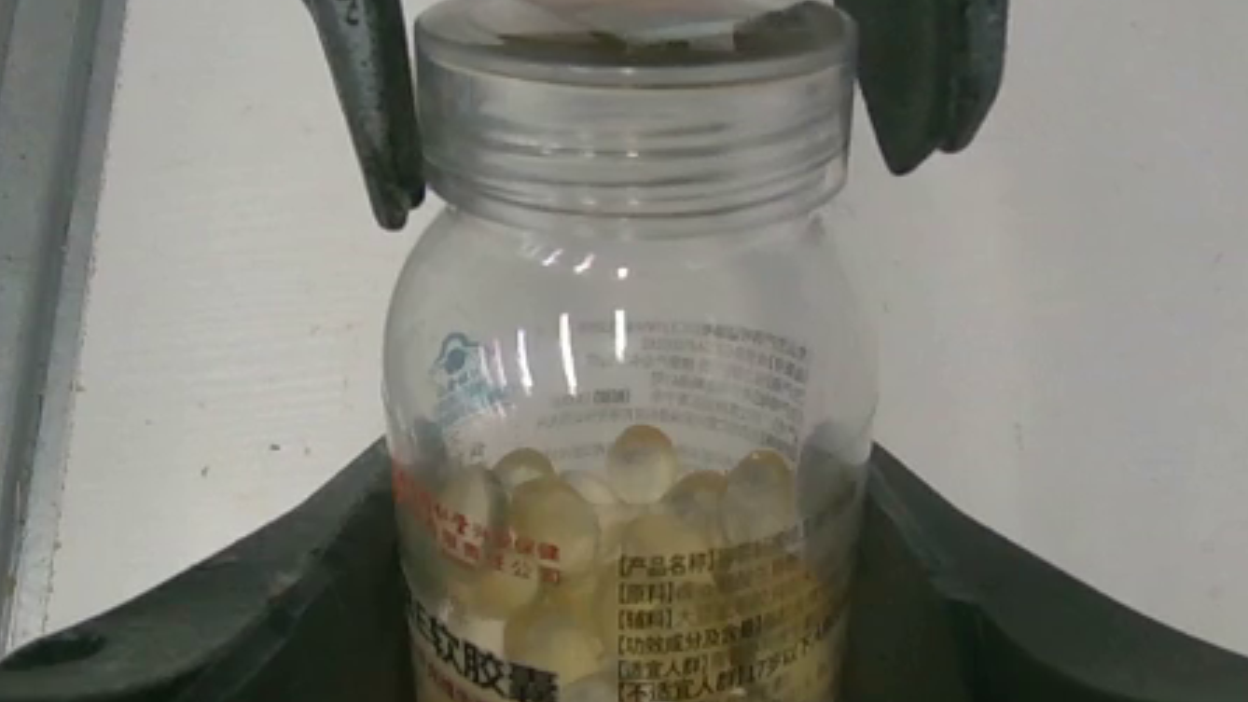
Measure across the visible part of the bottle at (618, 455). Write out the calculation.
Actual size: about 4.9 cm
Edge pixels: (393, 455), (866, 455)
Size in pixels = 866 - 393 = 473 px
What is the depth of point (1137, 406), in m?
0.303
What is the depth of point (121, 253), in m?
0.326
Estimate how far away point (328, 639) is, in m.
0.093
